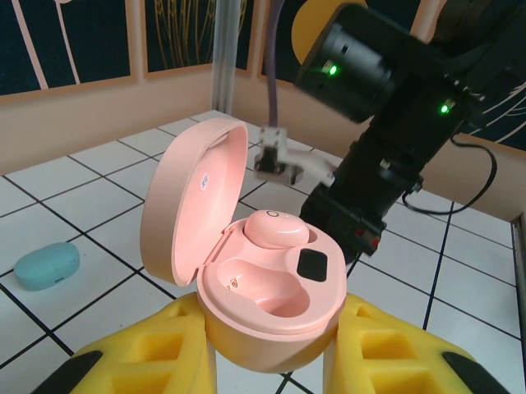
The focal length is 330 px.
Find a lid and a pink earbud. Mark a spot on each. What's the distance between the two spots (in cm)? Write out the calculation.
Lid: at (198, 204), depth ≈ 10.9 cm
Pink earbud: at (271, 229), depth ≈ 10.3 cm
Difference in the image plane ≈ 2.5 cm
Depth difference = 10.9 - 10.3 = 0.6 cm
Straight-line distance = √(difference in the image plane² + depth difference²) = √(2.5² + 0.6²) = 2.6 cm
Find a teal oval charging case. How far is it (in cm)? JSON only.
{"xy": [53, 263], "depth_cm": 33.7}
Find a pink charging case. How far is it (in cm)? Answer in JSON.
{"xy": [271, 303], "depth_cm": 8.7}
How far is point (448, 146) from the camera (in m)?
0.652
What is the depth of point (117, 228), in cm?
42.7
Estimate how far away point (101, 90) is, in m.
0.586
